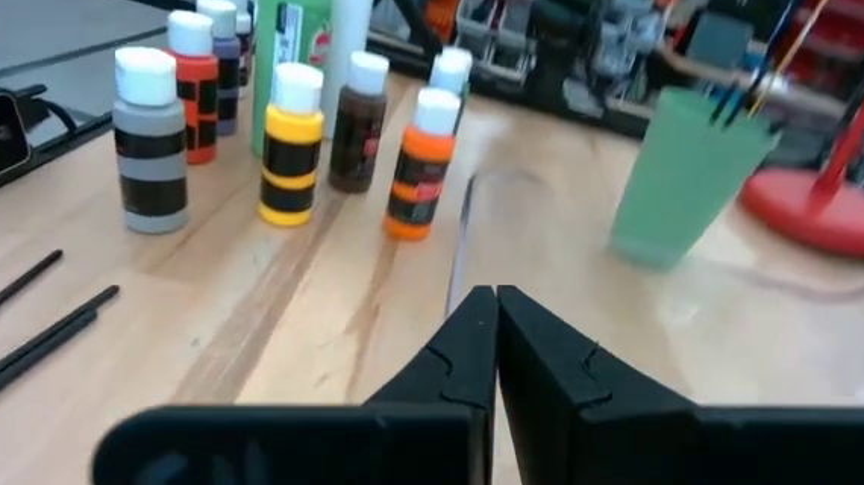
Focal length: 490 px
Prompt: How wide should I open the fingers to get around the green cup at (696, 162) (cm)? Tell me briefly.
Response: Maybe 7.3 cm.

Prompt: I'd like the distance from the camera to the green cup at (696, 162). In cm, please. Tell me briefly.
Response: 34.4 cm from the camera.

